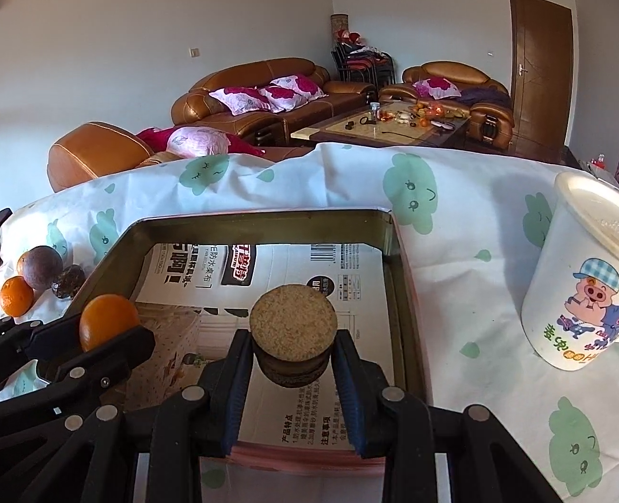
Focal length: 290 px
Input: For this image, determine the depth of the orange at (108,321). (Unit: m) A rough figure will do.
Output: 0.11
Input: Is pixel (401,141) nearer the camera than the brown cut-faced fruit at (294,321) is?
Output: No
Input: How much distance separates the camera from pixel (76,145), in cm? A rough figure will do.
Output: 90
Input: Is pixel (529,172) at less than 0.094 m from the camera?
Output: No
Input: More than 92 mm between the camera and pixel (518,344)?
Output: Yes
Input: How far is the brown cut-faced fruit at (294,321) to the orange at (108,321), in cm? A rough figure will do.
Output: 9
